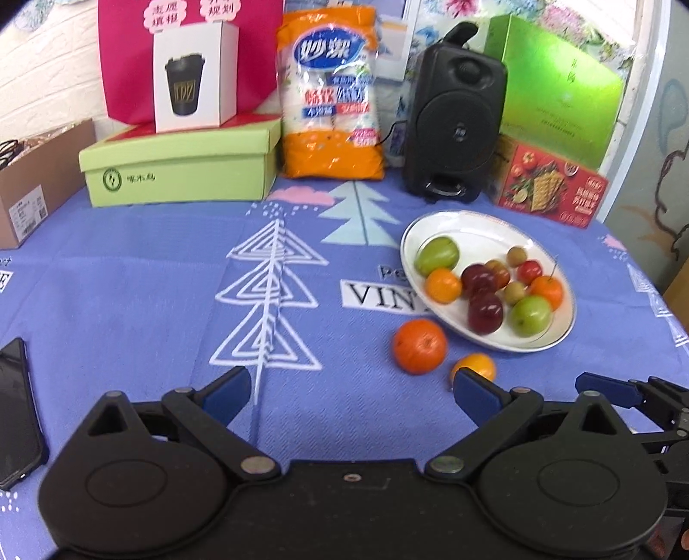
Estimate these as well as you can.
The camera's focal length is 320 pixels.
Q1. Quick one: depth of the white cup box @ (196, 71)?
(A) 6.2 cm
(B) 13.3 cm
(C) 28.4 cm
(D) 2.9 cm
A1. C

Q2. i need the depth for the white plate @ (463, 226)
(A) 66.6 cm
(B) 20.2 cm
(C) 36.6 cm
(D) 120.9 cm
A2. C

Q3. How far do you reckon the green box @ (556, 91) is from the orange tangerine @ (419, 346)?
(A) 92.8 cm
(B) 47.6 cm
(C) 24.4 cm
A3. B

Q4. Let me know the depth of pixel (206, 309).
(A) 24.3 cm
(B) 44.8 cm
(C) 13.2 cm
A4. A

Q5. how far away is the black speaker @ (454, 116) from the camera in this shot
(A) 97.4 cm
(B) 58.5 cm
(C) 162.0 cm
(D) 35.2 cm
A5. D

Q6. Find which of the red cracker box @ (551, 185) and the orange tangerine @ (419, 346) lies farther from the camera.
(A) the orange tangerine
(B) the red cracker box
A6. B

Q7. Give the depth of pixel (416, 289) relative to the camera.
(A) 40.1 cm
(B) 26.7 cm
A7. B

